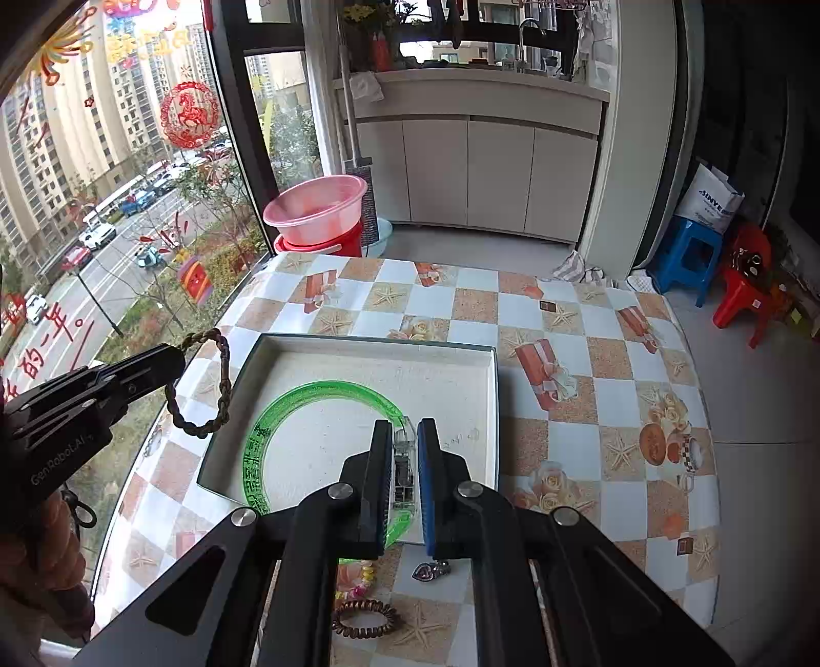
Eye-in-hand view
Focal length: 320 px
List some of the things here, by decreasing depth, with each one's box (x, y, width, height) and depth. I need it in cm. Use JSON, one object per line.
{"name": "white cloth", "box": [551, 250, 63, 37], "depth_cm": 130.1}
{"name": "pink plastic basin", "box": [263, 175, 104, 71], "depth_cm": 118.8}
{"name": "red plastic bucket", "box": [273, 221, 90, 36], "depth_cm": 107.3}
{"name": "white cloth", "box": [350, 71, 34, 31], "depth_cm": 97.7}
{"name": "white rectangular tray", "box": [197, 334, 301, 177], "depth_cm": 34.9}
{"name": "silver heart pendant", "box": [412, 560, 40, 22], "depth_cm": 22.5}
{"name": "colorful beaded bracelet", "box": [335, 560, 40, 41], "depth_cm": 21.7}

